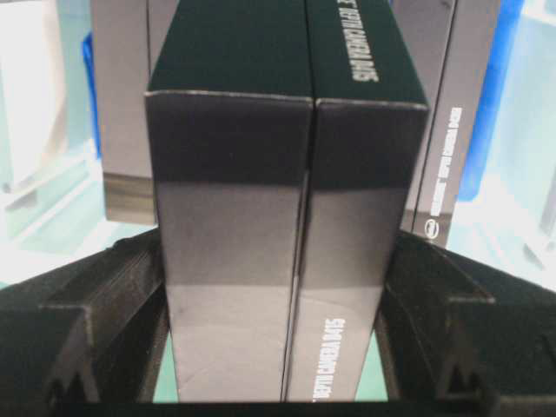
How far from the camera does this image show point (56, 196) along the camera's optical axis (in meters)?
0.374

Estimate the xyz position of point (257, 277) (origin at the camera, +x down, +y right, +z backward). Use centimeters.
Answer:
(1.3, -0.4, -12.4)

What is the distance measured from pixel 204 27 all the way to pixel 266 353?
7.9 cm

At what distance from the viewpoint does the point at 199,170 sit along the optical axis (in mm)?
101

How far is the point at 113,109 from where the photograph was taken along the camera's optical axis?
311 mm

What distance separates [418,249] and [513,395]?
50 millimetres

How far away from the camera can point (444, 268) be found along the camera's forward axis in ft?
0.367

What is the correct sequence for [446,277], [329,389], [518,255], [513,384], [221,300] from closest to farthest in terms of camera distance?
[513,384] < [446,277] < [221,300] < [329,389] < [518,255]

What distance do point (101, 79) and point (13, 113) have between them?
60mm

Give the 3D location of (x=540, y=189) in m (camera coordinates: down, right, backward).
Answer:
(-0.015, 0.151, -0.319)

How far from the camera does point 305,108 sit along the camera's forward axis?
9.3 centimetres

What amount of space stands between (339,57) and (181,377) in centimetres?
9.1

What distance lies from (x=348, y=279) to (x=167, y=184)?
0.154ft

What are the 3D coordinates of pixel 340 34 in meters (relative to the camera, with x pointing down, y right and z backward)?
(-0.035, 0.013, -0.109)

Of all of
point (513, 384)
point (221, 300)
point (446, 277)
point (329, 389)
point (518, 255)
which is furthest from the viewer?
point (518, 255)

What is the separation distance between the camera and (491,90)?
37.0cm

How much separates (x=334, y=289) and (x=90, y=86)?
30.3 cm

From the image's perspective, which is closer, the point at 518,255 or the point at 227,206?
the point at 227,206

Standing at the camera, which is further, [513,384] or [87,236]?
[87,236]

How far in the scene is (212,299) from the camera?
128 millimetres

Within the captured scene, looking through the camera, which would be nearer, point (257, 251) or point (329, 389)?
point (257, 251)

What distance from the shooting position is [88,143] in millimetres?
403

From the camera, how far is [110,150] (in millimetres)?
320
